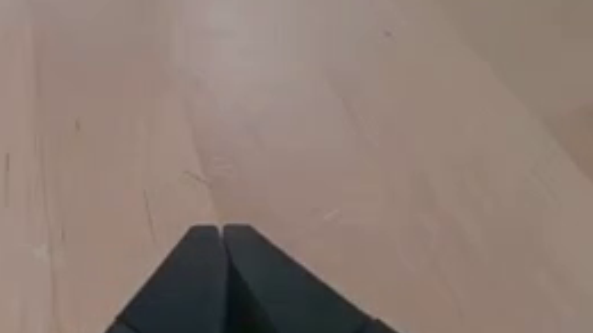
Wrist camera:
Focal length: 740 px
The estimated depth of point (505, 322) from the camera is 17.7 cm.
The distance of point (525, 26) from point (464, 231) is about 8.8 cm.
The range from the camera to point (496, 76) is 23.6 cm.
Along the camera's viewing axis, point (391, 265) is 18.9 cm out.
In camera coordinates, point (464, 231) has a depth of 19.5 cm.
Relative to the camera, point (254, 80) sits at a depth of 24.2 cm.
